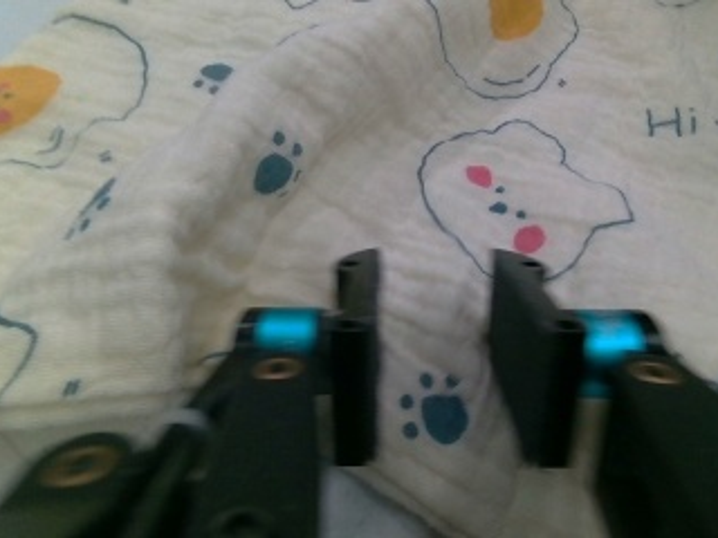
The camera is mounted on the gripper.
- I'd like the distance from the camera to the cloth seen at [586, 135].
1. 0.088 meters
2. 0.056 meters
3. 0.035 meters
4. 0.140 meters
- 4
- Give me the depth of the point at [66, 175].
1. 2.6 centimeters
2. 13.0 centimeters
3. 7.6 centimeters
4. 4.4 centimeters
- 2
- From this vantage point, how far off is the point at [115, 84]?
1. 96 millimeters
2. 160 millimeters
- 2
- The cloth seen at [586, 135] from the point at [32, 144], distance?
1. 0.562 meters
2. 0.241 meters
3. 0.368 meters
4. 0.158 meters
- 4
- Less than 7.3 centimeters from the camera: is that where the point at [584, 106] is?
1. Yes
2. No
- 2
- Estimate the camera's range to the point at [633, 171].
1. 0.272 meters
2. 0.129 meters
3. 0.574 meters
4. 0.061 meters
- 2
